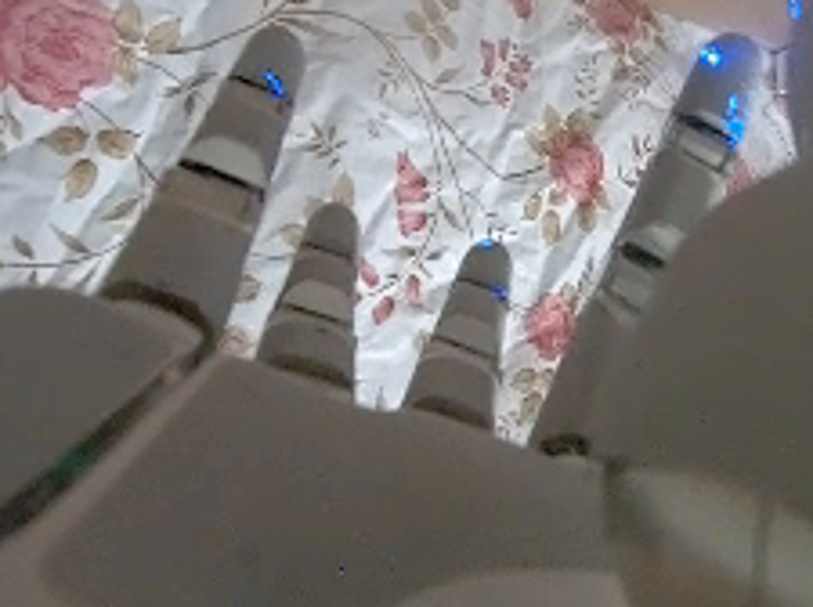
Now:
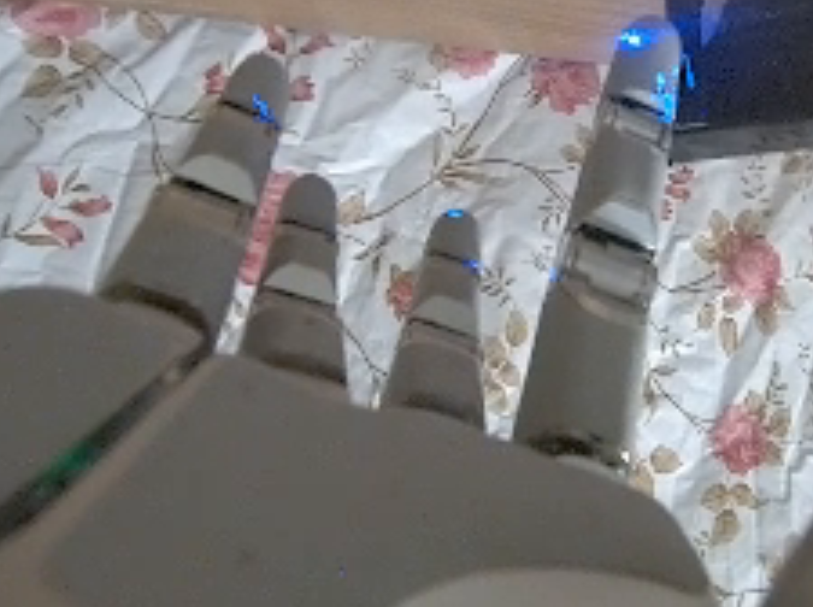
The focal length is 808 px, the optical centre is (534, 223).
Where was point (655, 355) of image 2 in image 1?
[480, 239]
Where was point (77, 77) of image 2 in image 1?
out of view
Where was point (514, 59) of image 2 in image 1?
out of view
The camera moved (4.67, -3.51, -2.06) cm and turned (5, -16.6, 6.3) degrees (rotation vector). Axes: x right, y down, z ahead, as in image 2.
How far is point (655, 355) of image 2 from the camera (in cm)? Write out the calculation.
In image 1: (480, 239)
Lens distortion: small, but non-square pixels can throw off triangulation
Depth ≈ 61.9 cm
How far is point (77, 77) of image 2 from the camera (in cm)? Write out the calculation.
In image 1: out of view, so can't triangulate
Depth ≈ 53.9 cm
